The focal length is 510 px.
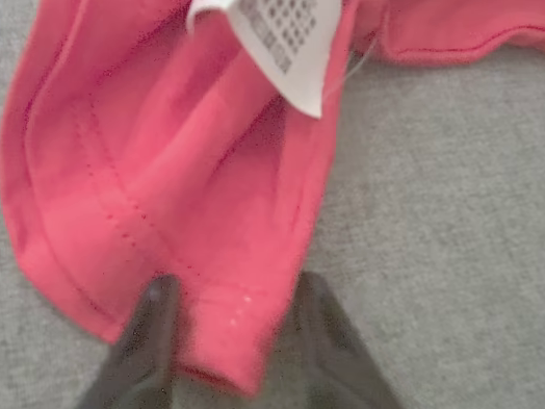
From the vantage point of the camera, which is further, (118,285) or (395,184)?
(395,184)

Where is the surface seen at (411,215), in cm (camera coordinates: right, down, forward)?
(3.2, 0.3, 12.1)

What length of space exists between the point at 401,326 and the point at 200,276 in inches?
1.76

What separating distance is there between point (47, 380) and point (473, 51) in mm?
131

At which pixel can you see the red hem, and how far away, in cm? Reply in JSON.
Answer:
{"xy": [234, 341], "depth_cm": 9.4}

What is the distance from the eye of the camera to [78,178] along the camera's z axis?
0.347 ft

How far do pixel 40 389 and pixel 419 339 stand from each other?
0.078 metres

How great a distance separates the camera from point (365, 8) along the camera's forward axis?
125 mm

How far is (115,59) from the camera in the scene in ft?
0.365

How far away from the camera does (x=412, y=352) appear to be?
0.356ft

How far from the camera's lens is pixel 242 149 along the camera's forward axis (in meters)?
0.114

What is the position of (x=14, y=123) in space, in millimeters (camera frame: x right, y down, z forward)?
(-55, -17, 105)

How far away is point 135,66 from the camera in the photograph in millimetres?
115

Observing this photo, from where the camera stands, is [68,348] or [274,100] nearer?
[68,348]

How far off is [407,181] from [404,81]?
1.16 inches

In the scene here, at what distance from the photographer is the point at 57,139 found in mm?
108

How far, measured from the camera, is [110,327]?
97 millimetres
